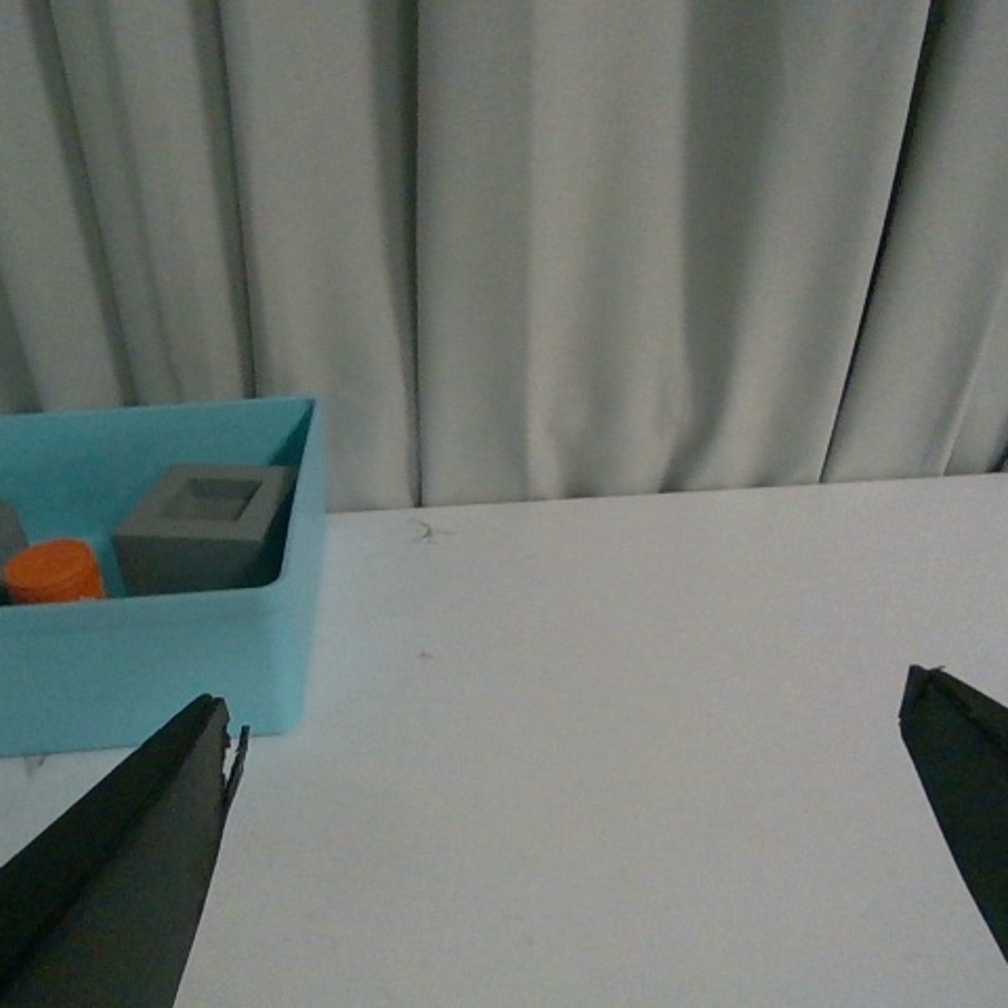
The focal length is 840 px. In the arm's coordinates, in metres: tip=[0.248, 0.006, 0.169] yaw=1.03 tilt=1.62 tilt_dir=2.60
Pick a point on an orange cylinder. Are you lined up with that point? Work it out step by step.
Orange cylinder: at (51, 572)
Going straight down, the gripper lands: below the picture
Gap right in the picture ≈ -0.241 m
Gap up in the picture ≈ 0.308 m
Picture right, in the arm's axes = (cos(yaw), sin(yaw)) = (cos(1.03), sin(1.03)) = (0.515, 0.857)
Picture up, in the arm's axes = (-sin(yaw), cos(yaw)) = (-0.857, 0.515)
Move = gap right × picture right + gap up × picture up = -0.241 × (0.515, 0.857) + 0.308 × (-0.857, 0.515) = (-0.388, -0.048) m
Goal = tip + move = (0.248, 0.006) + (-0.388, -0.048) = (-0.140, -0.042) m
Distance to move = √((-0.388)² + (-0.048)²) = 0.391 m
Lined up (within 0.02 m)? 0.391 ≥ 0.02, so no
